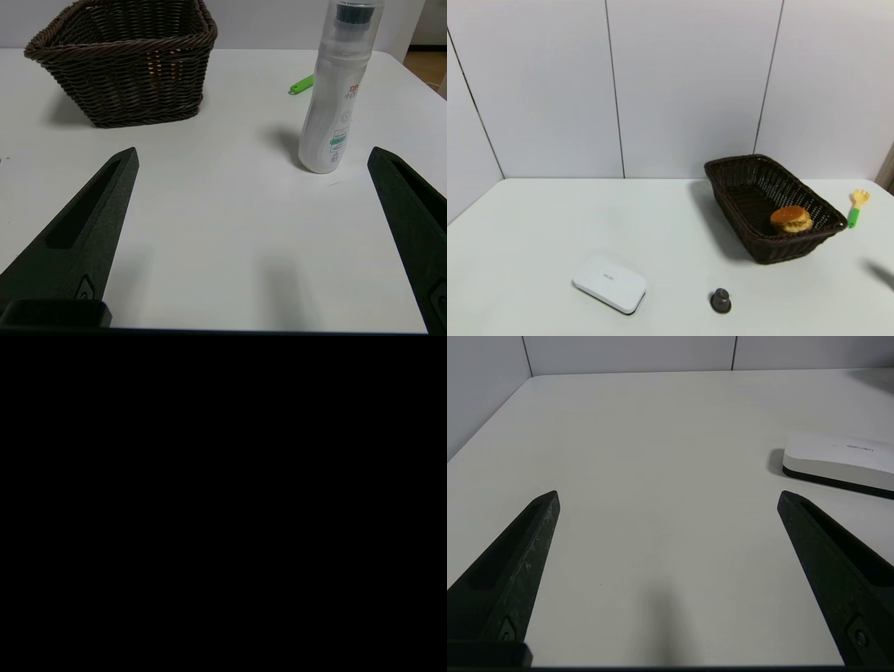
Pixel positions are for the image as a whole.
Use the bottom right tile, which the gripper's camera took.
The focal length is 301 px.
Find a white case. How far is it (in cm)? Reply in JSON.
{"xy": [853, 467], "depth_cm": 26.9}
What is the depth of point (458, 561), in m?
0.239
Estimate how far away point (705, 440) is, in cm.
37.4
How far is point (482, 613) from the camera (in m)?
0.066
